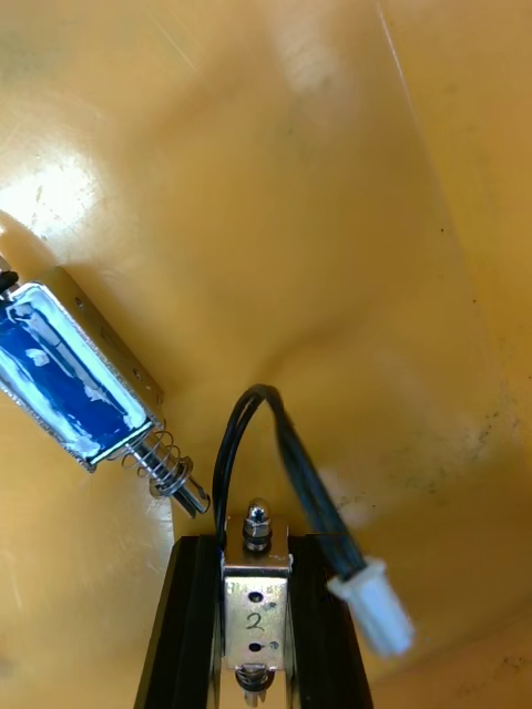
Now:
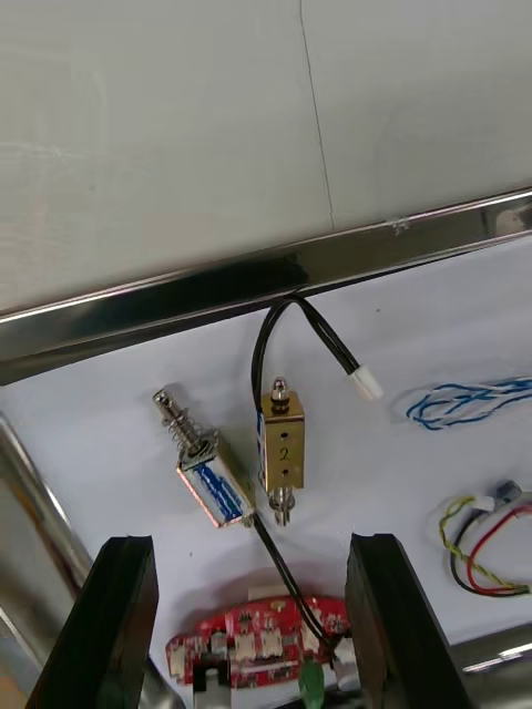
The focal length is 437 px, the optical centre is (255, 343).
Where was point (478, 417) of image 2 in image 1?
out of view
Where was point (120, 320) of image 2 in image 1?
out of view
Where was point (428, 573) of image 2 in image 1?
out of view
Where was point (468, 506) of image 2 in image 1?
out of view
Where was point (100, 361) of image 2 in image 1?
out of view
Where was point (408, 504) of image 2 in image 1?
out of view
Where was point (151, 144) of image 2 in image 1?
out of view
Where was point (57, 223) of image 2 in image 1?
out of view
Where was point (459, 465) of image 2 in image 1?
out of view
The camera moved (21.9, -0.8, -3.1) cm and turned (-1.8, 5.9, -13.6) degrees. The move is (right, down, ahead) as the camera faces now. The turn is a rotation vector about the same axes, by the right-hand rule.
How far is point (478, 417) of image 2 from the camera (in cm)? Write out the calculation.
Match in image 1: out of view, so can't triangulate
Depth ≈ 16.7 cm
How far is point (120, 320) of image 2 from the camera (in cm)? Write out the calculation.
Match in image 1: out of view, so can't triangulate
Depth ≈ 10.4 cm
